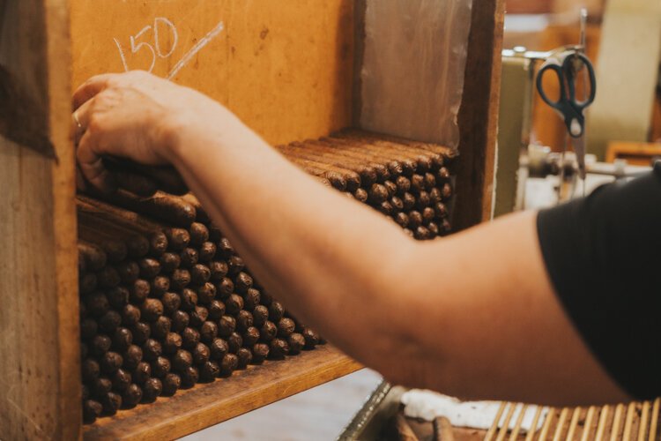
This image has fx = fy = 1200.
Across, is the scissors bigger than 0.04m?
yes

At what distance from the camera does the scissors appear? In m, please. Digits only.
1.6

